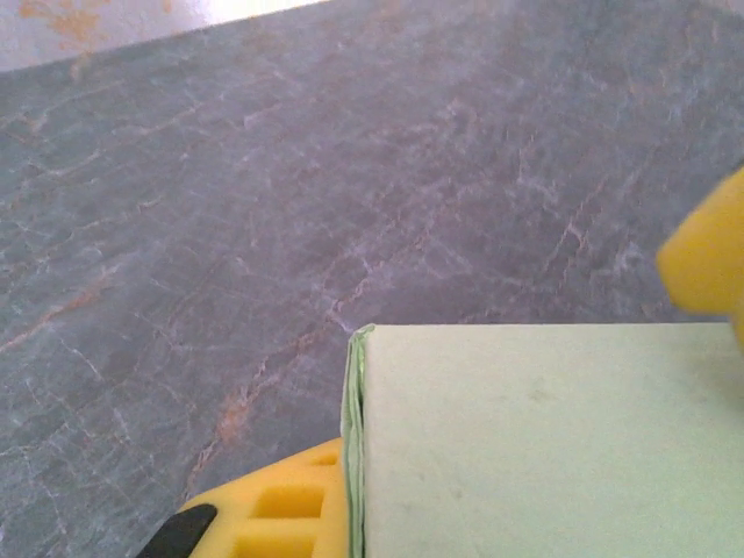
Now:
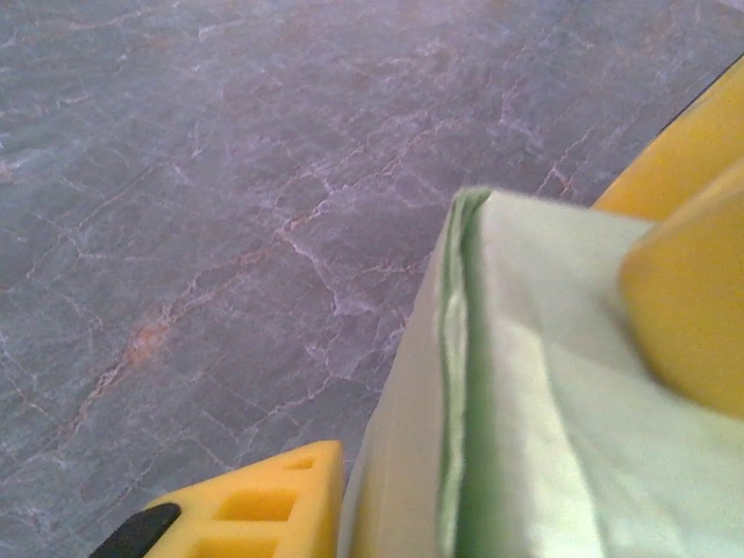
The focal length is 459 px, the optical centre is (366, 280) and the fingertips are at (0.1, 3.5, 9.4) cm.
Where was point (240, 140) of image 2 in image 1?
[288, 226]
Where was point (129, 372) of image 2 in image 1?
[221, 448]
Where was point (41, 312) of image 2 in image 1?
[149, 400]
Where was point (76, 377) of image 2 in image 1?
[181, 454]
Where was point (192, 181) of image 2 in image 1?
[253, 271]
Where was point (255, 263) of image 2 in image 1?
[311, 344]
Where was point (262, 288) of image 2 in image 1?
[319, 367]
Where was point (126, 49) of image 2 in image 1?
[186, 147]
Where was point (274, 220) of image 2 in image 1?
[324, 302]
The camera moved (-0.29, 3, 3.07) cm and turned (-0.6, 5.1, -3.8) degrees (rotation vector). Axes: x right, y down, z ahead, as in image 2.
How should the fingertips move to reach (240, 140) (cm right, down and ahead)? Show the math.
Same point in image 1: (288, 226)
Lens distortion: small
Without the rotation = (288, 226) rotated by (0.6, -5.1, 3.8) degrees = (249, 214)
Disparity in y = 214 - 140 = 74 px
Pixels from centre = 214 - 280 = -66 px
Depth = (focal length * move down - pixels from centre * move ahead) / disparity = (459 * 3 - (-66) * 3.07) / 74 = (1377 - (-202.62)) / 74 = 1579.62 / 74 = 21.3 cm
Right of the camera = (x - centre x) * depth / focal length = (240 - 366) * 21.3 / 459 = -5.8 cm
Down from the camera = (y - centre y) * depth / focal length = (140 - 280) * 21.3 / 459 = -6.5 cm
Offset = (right, down, depth) - fingertips = (-5.8, -6.5, 21.3) - (0.1, 3.5, 9.4) = (-5.9, -10.0, 11.9) cm
Between the fingers? no
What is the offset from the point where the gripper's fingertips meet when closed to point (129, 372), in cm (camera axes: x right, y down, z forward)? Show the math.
Same point in image 1: (221, 448)
Lens distortion: small
Without the rotation = (221, 448) rotated by (0.6, -5.1, 3.8) degrees = (164, 437)
Disparity in y = 437 - 372 = 65 px
Pixels from centre = 437 - 280 = 157 px
Depth = (focal length * move down - pixels from centre * move ahead) / disparity = (459 * 3 - 157 * 3.07) / 65 = (1377 - 481.99) / 65 = 895.01 / 65 = 13.8 cm
Right of the camera = (x - centre x) * depth / focal length = (129 - 366) * 13.8 / 459 = -7.1 cm
Down from the camera = (y - centre y) * depth / focal length = (372 - 280) * 13.8 / 459 = 2.8 cm
Offset = (right, down, depth) - fingertips = (-7.1, 2.8, 13.8) - (0.1, 3.5, 9.4) = (-7.2, -0.7, 4.4) cm
Between the fingers? no
